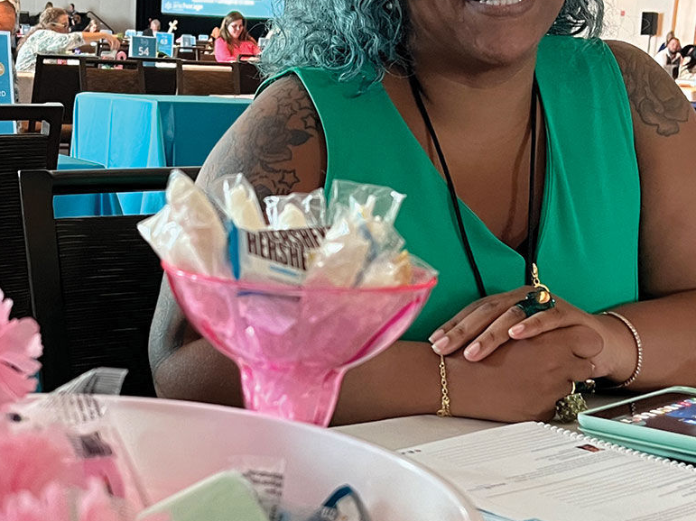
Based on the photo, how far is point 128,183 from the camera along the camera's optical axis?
1.64m

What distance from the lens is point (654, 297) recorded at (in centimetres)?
170

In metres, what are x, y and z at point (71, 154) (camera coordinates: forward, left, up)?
(5.56, 1.24, 0.48)

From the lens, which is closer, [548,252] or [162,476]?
[162,476]

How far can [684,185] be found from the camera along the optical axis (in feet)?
5.64

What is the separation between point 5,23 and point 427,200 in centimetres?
627

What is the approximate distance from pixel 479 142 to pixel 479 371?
0.53m

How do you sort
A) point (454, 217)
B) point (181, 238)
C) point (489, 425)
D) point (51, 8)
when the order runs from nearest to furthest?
point (181, 238) < point (489, 425) < point (454, 217) < point (51, 8)

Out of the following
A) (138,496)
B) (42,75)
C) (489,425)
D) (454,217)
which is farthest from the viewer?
(42,75)

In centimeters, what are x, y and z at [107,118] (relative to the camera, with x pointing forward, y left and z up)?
(530, 102, 61)

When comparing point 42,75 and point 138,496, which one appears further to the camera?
point 42,75

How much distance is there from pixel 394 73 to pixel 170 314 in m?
0.53

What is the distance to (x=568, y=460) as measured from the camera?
1033 millimetres

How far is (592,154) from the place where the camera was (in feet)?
5.55

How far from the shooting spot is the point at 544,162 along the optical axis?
1684 millimetres

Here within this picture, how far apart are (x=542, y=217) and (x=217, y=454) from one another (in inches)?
45.6

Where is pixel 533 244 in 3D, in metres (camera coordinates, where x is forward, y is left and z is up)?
(1.63, -0.23, 0.02)

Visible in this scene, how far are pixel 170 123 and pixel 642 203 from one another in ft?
10.8

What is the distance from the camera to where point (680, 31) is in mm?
18631

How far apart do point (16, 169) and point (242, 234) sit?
7.18ft

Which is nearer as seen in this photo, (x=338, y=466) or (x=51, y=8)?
(x=338, y=466)

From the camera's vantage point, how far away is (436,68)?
167 cm

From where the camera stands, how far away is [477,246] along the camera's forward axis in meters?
1.58
